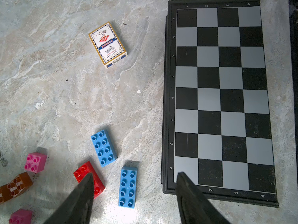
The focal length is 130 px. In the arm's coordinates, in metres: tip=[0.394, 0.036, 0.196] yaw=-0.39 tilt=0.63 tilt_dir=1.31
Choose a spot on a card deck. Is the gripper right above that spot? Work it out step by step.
Card deck: pixel (107, 45)
Where the gripper would land: (142, 144)
Offset right in the image: about -0.077 m
Offset up in the image: about 0.205 m
Image right, in the arm's axes = (cos(yaw), sin(yaw)) = (cos(-0.39), sin(-0.39)) = (0.925, -0.380)
Image up, in the arm's axes = (-sin(yaw), cos(yaw)) = (0.380, 0.925)
Move = offset right * image right + offset up * image up = -0.077 * (0.925, -0.380) + 0.205 * (0.380, 0.925) = (0.007, 0.219) m
Goal = tip + move = (0.394, 0.036) + (0.007, 0.219) = (0.401, 0.255) m
Length of the move = sqrt(0.007^2 + 0.219^2) = 0.219 m
Lined up (within 0.02 m)? 0.219 >= 0.02, so no
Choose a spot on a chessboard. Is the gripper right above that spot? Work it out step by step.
Chessboard: pixel (220, 96)
Where the gripper would land: (142, 144)
Offset right in the image: about 0.143 m
Offset up in the image: about 0.085 m
Image right, in the arm's axes = (cos(yaw), sin(yaw)) = (cos(-0.39), sin(-0.39)) = (0.925, -0.380)
Image up, in the arm's axes = (-sin(yaw), cos(yaw)) = (0.380, 0.925)
Move = offset right * image right + offset up * image up = 0.143 * (0.925, -0.380) + 0.085 * (0.380, 0.925) = (0.165, 0.024) m
Goal = tip + move = (0.394, 0.036) + (0.165, 0.024) = (0.559, 0.060) m
Length of the move = sqrt(0.165^2 + 0.024^2) = 0.167 m
Lined up (within 0.02 m)? 0.167 >= 0.02, so no
